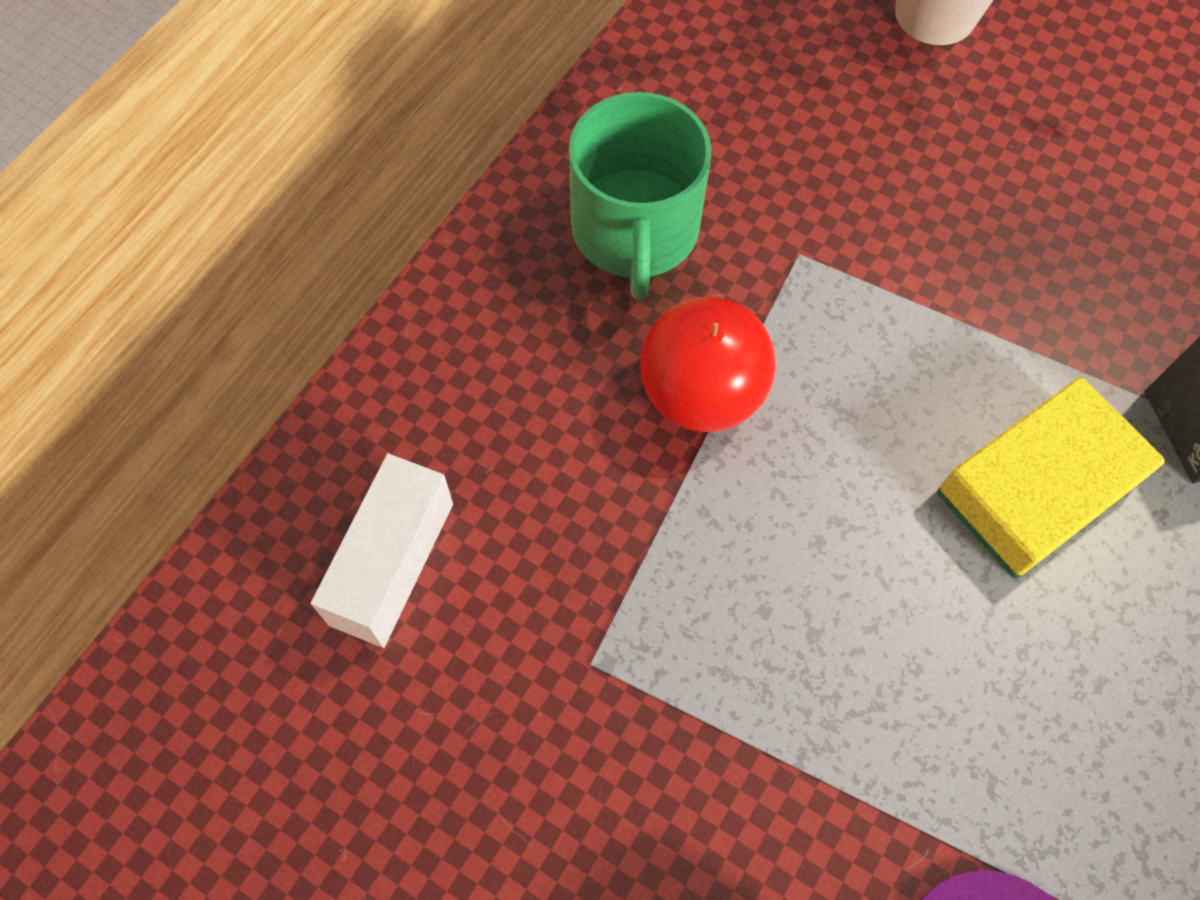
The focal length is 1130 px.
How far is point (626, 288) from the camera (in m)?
0.72
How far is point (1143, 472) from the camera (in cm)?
63.2
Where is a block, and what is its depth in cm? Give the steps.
Location: (384, 551)
Edges: (344, 631), (423, 467)
Size in pixels = √((423 − 344)² + (631 − 467)²) = 182 px
Real size ≈ 9.7 cm
Distance from the camera = focal length × real size / size in pixels = 1130 × 9.7 / 182 = 60.2 cm
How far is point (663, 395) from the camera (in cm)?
63.4
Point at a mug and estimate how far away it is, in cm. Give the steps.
Location: (638, 168)
Edges: (620, 275), (649, 93)
Size in pixels = √((649 − 620)² + (275 − 93)²) = 184 px
Real size ≈ 11.1 cm
Distance from the camera = focal length × real size / size in pixels = 1130 × 11.1 / 184 = 68.2 cm
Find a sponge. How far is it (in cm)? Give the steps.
Location: (1048, 476)
Edges: (973, 533), (1122, 417)
Size in pixels = √((1122 − 973)² + (533 − 417)²) = 189 px
Real size ≈ 10.8 cm
Distance from the camera = focal length × real size / size in pixels = 1130 × 10.8 / 189 = 64.6 cm
